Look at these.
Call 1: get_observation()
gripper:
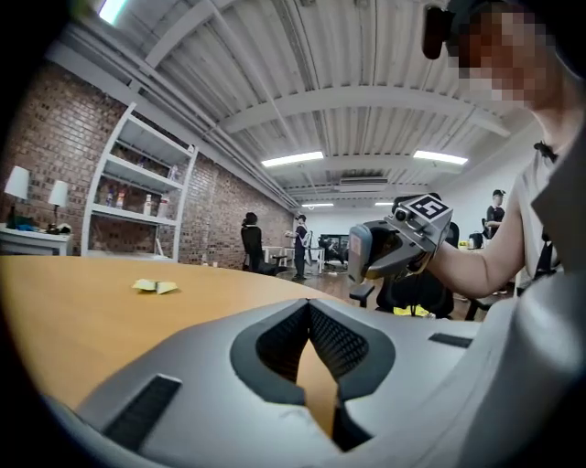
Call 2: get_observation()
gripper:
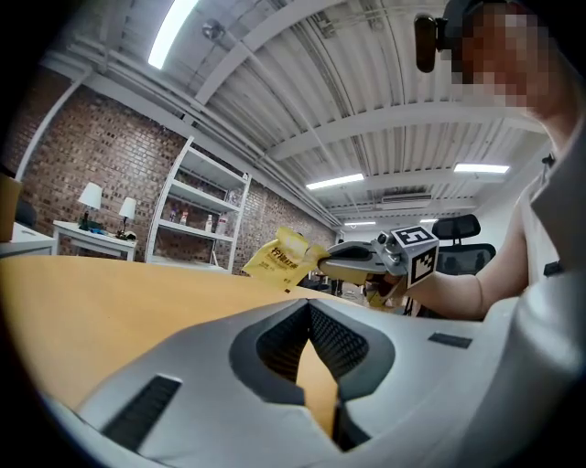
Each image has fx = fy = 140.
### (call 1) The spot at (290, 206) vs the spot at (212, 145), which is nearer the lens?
spot at (212, 145)

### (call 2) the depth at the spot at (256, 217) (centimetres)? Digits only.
267

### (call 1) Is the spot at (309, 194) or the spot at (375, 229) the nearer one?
spot at (375, 229)

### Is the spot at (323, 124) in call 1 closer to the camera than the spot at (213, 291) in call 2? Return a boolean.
false

